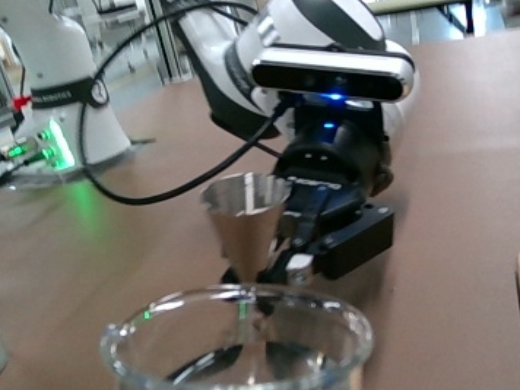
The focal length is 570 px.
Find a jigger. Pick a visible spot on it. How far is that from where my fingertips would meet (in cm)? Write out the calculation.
Where the fingertips would meet: at (263, 380), depth ≈ 16.4 cm
Jigger: at (246, 202), depth ≈ 32.8 cm
Ahead = object depth - fingertip depth = 32.8 - 16.4 = 16.4 cm
Right of the fingertips ≈ -2.0 cm
Down from the fingertips ≈ -4.4 cm
Total distance = sqrt(ahead^2 + right^2 + down^2) = sqrt(16.4^2 + (-2.0)^2 + (-4.4)^2) = 17.1 cm
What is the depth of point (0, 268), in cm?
66.5
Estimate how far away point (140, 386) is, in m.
0.110
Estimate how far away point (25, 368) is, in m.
0.471
